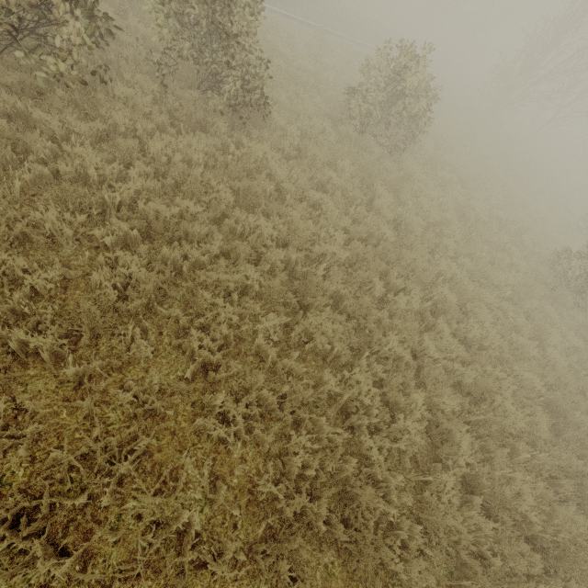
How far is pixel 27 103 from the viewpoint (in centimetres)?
487

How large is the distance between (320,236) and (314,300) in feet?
6.14

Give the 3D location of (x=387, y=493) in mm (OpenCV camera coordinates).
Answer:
(1318, 2825, 4156)

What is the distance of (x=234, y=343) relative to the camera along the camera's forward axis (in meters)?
4.05

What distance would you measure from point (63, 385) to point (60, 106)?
489 centimetres

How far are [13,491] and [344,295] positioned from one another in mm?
4991

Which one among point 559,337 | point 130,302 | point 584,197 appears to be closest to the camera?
point 130,302

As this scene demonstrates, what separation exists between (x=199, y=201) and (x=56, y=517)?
4913 millimetres

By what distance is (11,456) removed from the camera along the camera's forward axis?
9.36 ft

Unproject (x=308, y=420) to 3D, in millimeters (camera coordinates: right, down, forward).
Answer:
(195, 1725, 4016)

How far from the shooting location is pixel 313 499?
146 inches

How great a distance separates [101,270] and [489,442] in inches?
268

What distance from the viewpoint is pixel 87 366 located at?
331 centimetres

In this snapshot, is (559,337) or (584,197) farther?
(584,197)

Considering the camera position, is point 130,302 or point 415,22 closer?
point 130,302

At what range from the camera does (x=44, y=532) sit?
8.82ft

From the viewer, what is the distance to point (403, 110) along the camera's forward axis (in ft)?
33.0

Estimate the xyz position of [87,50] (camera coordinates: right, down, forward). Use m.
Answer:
(-3.11, -3.67, 4.44)

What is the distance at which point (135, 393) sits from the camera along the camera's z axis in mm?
3535

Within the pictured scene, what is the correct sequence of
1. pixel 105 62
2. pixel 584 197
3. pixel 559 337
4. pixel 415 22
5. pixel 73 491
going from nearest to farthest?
1. pixel 73 491
2. pixel 105 62
3. pixel 559 337
4. pixel 584 197
5. pixel 415 22

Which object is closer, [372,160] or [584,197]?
[372,160]

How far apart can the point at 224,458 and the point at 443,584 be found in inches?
131

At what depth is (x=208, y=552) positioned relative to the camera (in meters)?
2.99
